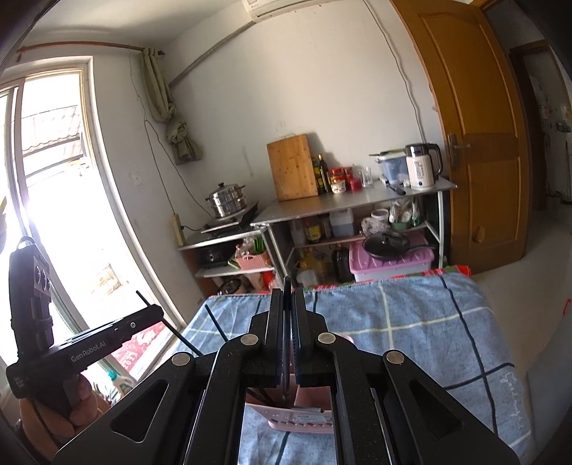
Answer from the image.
Input: Report the point-to-point distance between the pink holder @ 304,420 and pixel 179,363. Reply in plain English.
Output: My estimate is 0.27 m.
Input: Report the point-to-point distance between pixel 132,99 and pixel 285,418. Reply in plain English.
Output: My estimate is 1.92 m.
Input: Report the point-to-point distance between pixel 449,365 and pixel 399,133. Reply in plain English.
Output: My estimate is 1.47 m.
Input: Report the point-to-point distance between pixel 183,392 and pixel 200,234. Reply in plain English.
Output: My estimate is 1.66 m.
Input: What's the camera depth reading for pixel 200,234? Reply in plain English.
Output: 1.59 m, roughly.
Input: does pixel 179,363 sit closer to the lens than the pink holder @ 304,420 does
Output: Yep.
